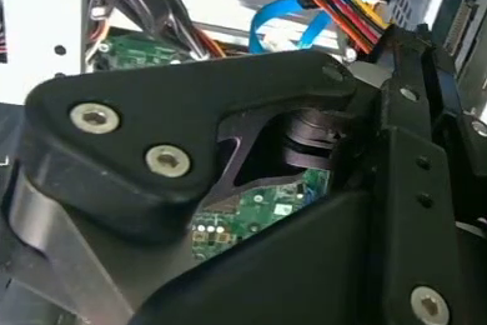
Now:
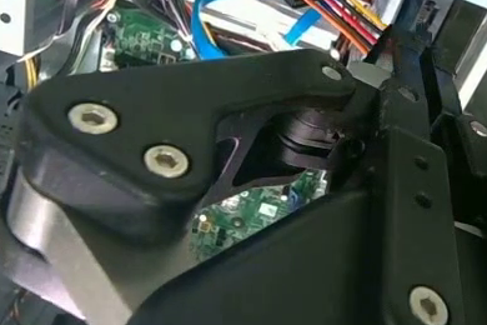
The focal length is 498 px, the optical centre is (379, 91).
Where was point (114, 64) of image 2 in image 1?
hidden
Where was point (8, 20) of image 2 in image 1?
hidden
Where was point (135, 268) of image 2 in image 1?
on the gripper
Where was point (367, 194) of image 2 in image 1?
on the gripper
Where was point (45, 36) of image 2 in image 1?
hidden
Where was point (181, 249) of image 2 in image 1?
on the gripper
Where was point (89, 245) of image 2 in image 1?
on the gripper
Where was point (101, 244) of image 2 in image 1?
on the gripper
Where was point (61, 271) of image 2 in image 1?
on the gripper
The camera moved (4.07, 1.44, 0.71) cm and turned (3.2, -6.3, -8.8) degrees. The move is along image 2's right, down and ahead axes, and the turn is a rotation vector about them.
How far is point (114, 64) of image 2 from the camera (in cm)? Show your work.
In image 1: hidden, so can't triangulate
Depth by eye ≈ 32.7 cm
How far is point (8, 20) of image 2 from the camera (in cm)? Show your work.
In image 1: hidden, so can't triangulate
Depth by eye ≈ 16.5 cm
